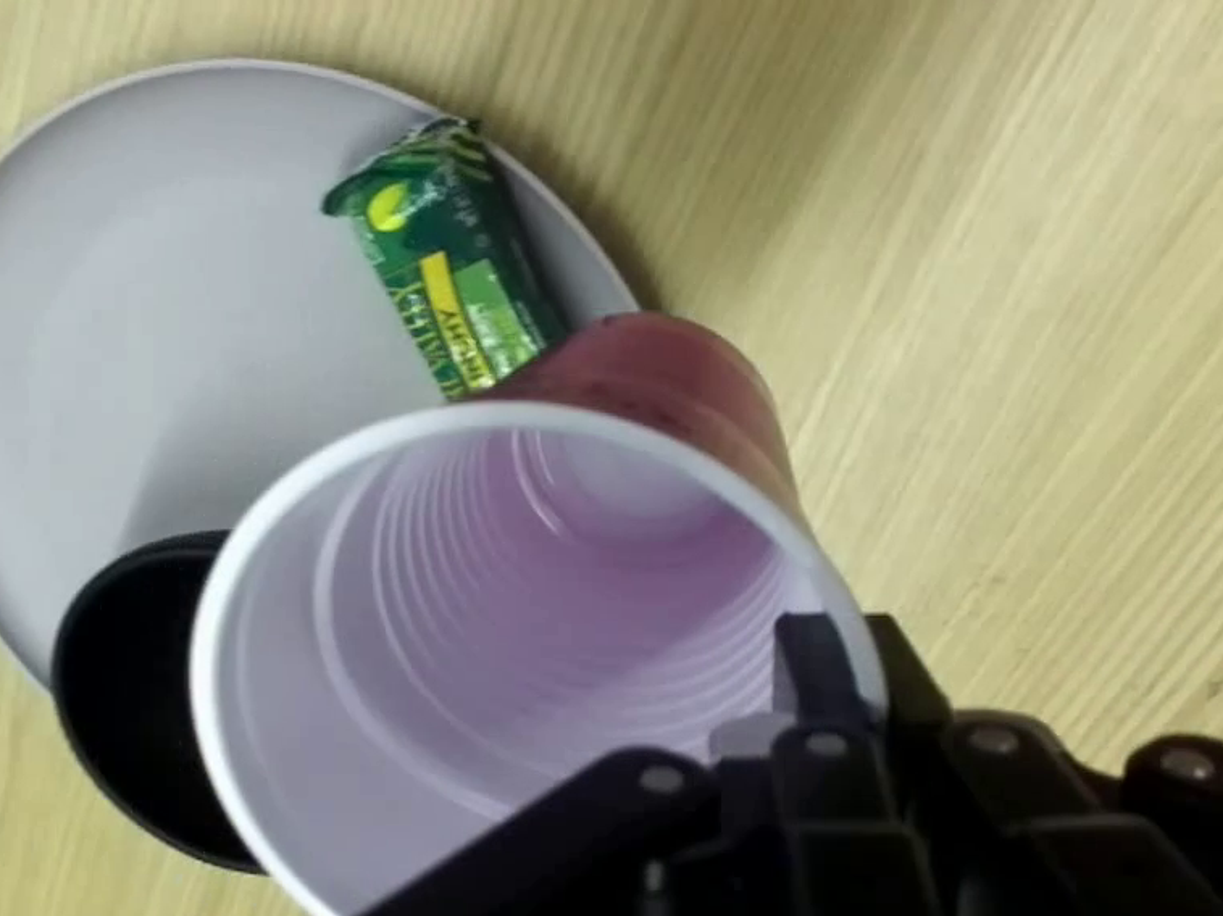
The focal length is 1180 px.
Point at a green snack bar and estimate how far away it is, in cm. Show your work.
Position in the image: (428, 207)
Edges: (392, 297), (516, 216)
Span in the image = sqrt((516 - 392)**2 + (297 - 216)**2) = 148 px
True span ~ 4.3 cm
Depth = focal length * true span / span in the image = 1180 * 4.3 / 148 = 34.3 cm
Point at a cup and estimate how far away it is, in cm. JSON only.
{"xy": [120, 650], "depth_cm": 38.0}
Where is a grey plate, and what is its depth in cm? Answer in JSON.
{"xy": [162, 341], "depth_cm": 38.6}
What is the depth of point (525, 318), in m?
0.339
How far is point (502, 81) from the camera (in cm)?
34.2
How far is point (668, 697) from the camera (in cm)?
22.0
